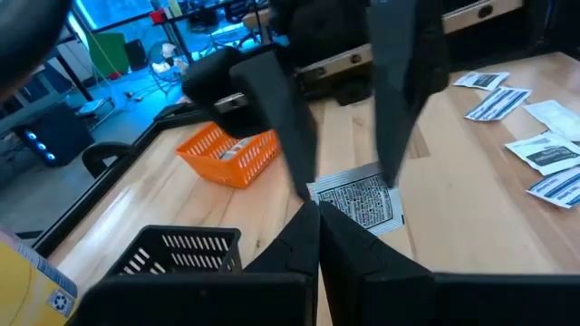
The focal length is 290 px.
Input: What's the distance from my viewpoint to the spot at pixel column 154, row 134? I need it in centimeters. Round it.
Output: The depth is 62 cm.
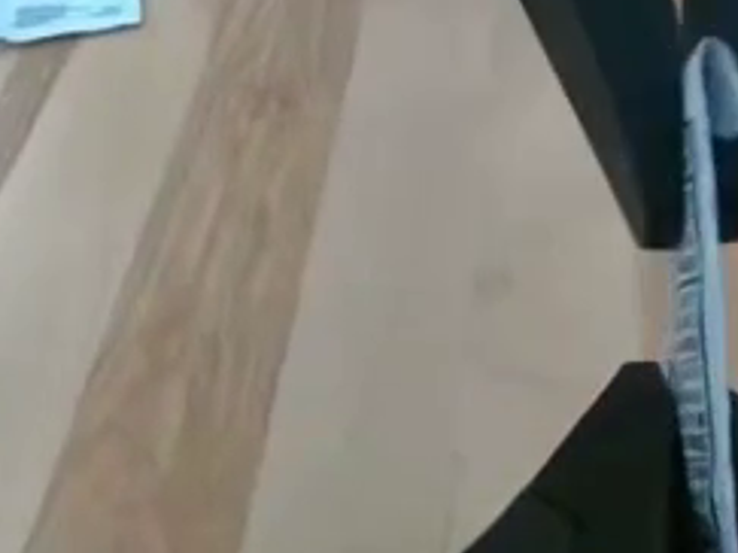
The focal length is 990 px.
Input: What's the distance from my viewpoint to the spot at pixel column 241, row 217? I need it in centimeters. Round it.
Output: The depth is 28 cm.
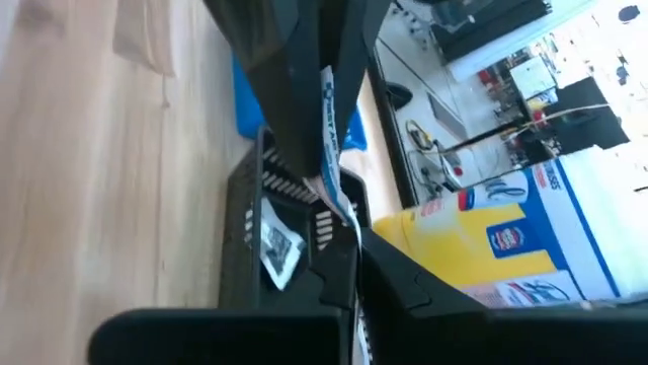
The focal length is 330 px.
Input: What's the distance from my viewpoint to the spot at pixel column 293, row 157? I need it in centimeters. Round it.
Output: The depth is 9 cm.
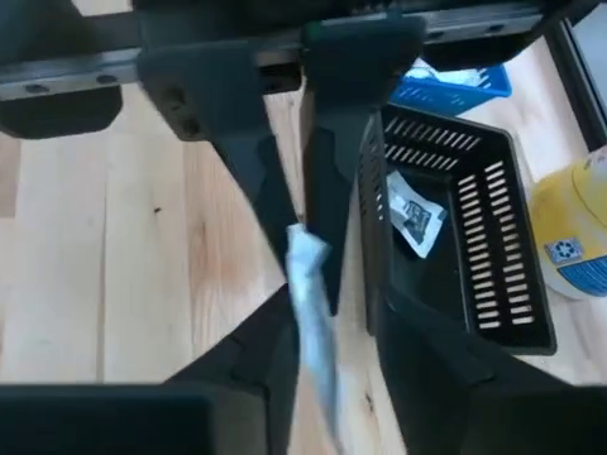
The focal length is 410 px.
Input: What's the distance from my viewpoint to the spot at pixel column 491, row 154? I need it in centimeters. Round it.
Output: The depth is 30 cm.
